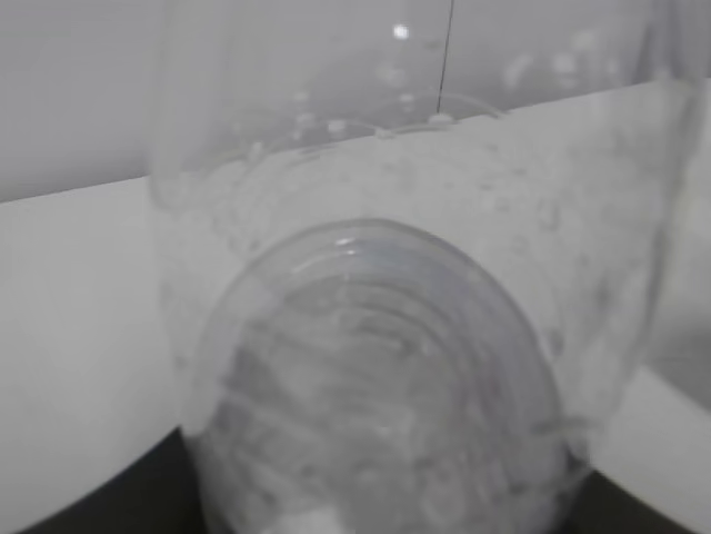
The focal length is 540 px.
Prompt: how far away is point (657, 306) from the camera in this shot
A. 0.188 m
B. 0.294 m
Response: B

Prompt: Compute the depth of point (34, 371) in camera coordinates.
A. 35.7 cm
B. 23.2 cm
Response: B

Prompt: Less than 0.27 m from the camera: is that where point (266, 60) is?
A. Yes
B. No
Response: B

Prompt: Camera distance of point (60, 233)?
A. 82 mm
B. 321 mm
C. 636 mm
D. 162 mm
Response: B

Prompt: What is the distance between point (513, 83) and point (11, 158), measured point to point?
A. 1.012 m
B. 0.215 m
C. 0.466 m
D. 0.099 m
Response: C

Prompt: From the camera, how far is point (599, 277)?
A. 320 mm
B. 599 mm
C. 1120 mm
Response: A

